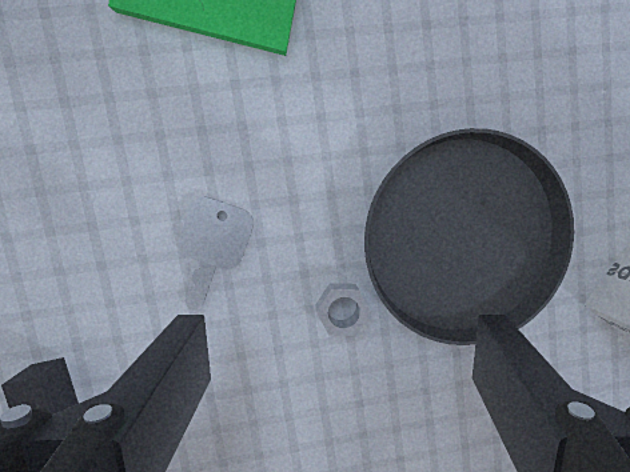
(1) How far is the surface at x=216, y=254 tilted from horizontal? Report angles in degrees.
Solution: About 0 degrees.
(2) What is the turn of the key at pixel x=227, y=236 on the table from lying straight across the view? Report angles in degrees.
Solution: About 70 degrees.
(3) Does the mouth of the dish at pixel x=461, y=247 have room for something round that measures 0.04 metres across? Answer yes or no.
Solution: Yes.
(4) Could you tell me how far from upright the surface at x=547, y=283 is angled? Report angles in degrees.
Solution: About 10 degrees.
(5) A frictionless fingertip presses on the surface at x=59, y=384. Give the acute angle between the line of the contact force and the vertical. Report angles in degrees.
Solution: About 90 degrees.
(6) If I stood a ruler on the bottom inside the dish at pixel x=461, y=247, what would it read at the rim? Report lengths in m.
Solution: About 0.01 metres.
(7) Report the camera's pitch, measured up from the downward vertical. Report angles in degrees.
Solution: About 8 degrees.
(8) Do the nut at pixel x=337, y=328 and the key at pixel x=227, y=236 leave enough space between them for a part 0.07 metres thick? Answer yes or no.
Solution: No.
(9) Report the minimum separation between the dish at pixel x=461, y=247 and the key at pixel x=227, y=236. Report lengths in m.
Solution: About 0.04 metres.
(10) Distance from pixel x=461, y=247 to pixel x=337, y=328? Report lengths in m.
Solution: About 0.06 metres.
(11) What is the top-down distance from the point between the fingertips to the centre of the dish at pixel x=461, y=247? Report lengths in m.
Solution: About 0.06 metres.
